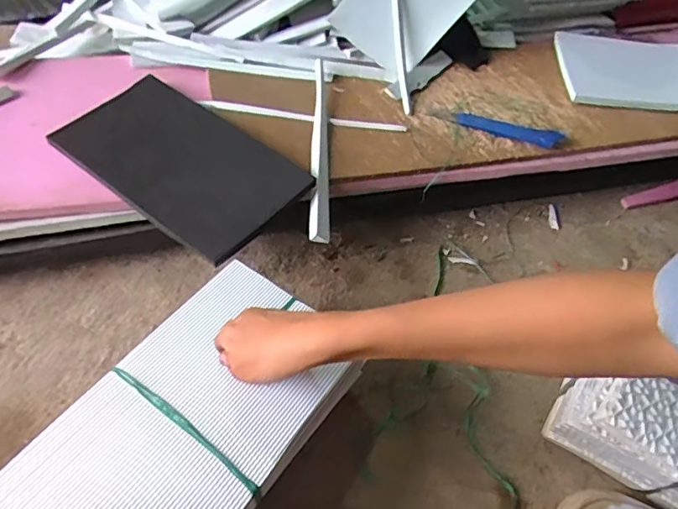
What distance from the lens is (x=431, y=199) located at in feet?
2.282

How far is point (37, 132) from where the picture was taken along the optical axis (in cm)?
63.0

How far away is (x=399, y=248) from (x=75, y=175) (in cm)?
39.4

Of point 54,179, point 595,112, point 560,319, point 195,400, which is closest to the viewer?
point 560,319

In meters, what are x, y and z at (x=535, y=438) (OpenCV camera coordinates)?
(0.210, 0.196, 0.556)

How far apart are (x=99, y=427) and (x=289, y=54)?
1.794 ft

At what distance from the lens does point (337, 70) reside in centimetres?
72.6

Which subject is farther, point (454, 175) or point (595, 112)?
point (595, 112)

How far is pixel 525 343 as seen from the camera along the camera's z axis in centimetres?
30.9

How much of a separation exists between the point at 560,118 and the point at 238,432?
583mm

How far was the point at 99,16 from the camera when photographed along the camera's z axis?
739mm

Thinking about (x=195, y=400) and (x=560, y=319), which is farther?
(x=195, y=400)

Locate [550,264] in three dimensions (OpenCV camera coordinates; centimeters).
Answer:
(27.6, 1.3, 67.9)

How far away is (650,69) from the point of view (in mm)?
846

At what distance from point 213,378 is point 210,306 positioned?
0.072 metres

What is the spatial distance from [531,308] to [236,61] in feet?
1.870

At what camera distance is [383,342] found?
330 mm

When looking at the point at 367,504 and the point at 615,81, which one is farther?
the point at 615,81

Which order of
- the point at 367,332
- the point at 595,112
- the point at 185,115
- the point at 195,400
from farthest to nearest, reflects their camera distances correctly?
the point at 595,112, the point at 185,115, the point at 195,400, the point at 367,332

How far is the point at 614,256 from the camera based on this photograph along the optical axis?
70.8 cm

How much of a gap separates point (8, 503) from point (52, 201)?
321 millimetres

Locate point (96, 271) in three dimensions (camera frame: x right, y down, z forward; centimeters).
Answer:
(-28.6, 2.0, 61.1)

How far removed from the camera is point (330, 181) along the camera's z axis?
605mm
